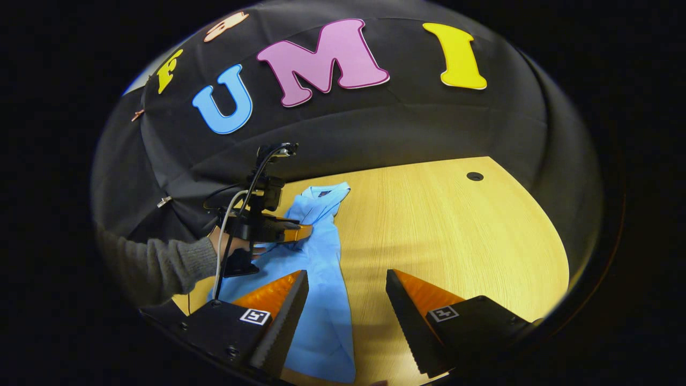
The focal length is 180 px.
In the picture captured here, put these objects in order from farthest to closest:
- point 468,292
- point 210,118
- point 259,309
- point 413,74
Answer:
point 210,118, point 413,74, point 468,292, point 259,309

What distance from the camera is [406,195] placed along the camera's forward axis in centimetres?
41.1

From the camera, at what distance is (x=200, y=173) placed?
65.3 centimetres

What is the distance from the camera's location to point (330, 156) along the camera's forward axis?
57.6 centimetres

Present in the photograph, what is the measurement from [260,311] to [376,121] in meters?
0.529

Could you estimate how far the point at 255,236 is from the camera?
0.813 ft

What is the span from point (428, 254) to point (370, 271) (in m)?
0.105

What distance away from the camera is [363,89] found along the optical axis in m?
0.382

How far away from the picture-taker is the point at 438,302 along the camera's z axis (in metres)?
0.077

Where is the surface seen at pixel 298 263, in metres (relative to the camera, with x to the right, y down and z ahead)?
(-0.094, 0.155, 0.322)

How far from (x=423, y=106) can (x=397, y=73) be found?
132 mm

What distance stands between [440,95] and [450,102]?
0.130 feet

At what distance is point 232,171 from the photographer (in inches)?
25.34

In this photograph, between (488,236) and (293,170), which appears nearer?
(488,236)

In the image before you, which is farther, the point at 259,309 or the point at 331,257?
the point at 331,257

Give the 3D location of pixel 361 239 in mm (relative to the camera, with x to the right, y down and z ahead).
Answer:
(36, 96, 336)

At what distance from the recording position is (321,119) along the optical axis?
466 mm

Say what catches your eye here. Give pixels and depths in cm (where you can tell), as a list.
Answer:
- grey sleeve (171, 262)
- shirt (321, 268): 29.2 cm
